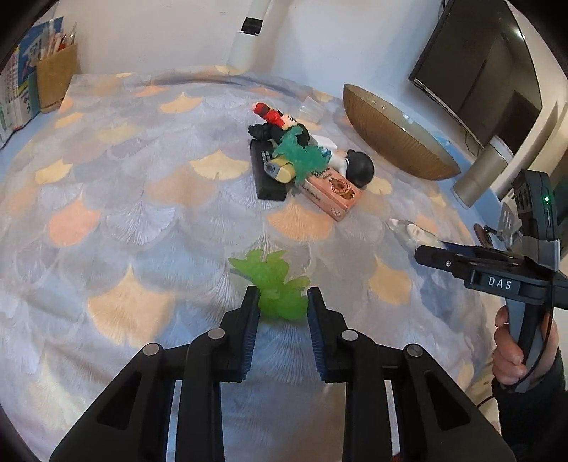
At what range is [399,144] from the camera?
24.8 centimetres

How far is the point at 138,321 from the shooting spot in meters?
0.095

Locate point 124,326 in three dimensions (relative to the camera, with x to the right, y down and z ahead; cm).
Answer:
(-8.7, 4.9, 9.0)

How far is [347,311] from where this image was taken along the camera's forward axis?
14.0 centimetres

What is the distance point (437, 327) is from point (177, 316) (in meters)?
0.213

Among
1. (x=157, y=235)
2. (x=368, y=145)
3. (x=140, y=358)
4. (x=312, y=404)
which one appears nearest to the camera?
(x=140, y=358)

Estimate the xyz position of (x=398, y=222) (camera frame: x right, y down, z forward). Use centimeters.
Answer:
(13.2, -1.7, 22.2)

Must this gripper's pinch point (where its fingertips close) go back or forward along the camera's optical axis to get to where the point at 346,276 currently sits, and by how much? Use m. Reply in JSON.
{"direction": "forward", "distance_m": 0.028}

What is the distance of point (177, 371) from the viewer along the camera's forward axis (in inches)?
2.42

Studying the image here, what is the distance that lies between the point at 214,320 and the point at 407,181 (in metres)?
0.340

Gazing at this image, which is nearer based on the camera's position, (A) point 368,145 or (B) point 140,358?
(B) point 140,358

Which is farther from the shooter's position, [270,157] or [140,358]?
[270,157]

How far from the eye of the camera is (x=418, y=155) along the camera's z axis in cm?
24.4

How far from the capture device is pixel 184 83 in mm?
258

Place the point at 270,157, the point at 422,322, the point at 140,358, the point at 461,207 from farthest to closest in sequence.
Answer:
the point at 461,207
the point at 270,157
the point at 422,322
the point at 140,358

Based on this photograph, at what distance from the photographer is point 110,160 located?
151mm

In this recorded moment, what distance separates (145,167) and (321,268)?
17.2 cm

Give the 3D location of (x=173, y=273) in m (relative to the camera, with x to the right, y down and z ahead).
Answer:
(-0.066, 0.022, 0.119)

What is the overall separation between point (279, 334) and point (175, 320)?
6.1 cm

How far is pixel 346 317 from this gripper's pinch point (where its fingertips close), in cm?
4.9

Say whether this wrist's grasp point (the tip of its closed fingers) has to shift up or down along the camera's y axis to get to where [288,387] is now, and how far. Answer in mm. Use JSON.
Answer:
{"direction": "down", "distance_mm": 49}

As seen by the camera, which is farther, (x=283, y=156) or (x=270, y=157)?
(x=270, y=157)

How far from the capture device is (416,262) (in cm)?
19.6

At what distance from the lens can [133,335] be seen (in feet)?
0.295

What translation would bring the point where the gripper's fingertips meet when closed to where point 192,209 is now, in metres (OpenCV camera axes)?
(-0.066, -0.055, 0.020)

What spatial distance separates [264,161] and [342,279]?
124 mm

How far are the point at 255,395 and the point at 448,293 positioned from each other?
0.730ft
